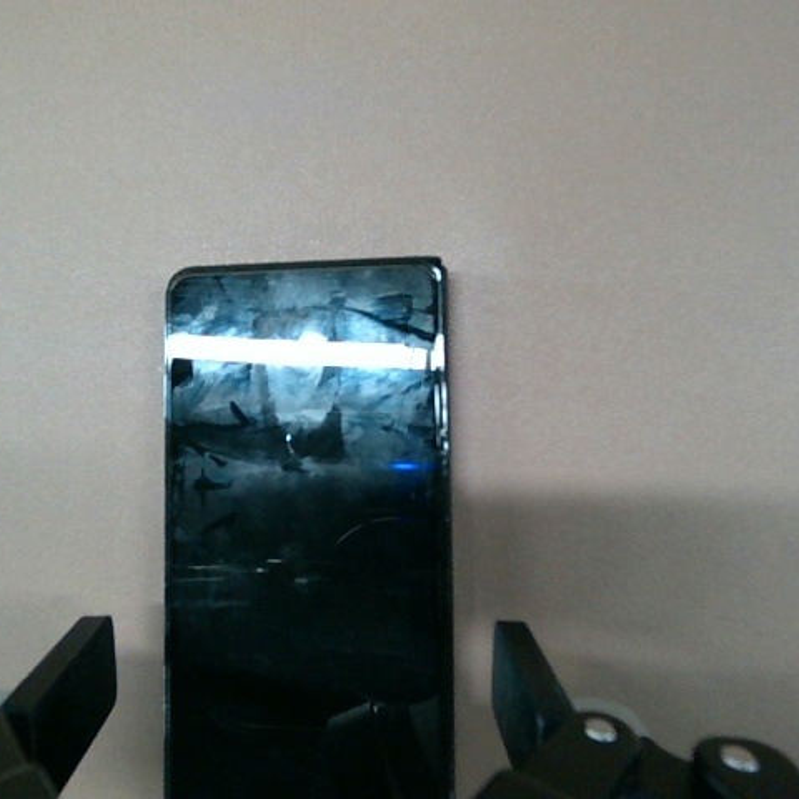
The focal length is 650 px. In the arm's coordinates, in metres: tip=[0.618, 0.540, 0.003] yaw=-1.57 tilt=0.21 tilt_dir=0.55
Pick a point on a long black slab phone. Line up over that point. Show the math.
Long black slab phone: pixel (308, 535)
Where the gripper would land: (309, 636)
Gap right in the image ≈ 0.000 m
Gap up in the image ≈ 0.026 m
Image right, in the arm's axes = (cos(yaw), sin(yaw)) = (cos(-1.57), sin(-1.57)) = (0.001, -1.000)
Image up, in the arm's axes = (-sin(yaw), cos(yaw)) = (1.000, 0.001)
Move = gap right × image right + gap up × image up = 0.000 × (0.001, -1.000) + 0.026 × (1.000, 0.001) = (0.026, 0.000) m
New position = tip + move = (0.618, 0.540) + (0.026, 0.000) = (0.644, 0.540) m
Length of the move = √(0.026² + 0.000²) = 0.026 m
Lined up already (within 0.02 m)? 0.026 ≥ 0.02, so no
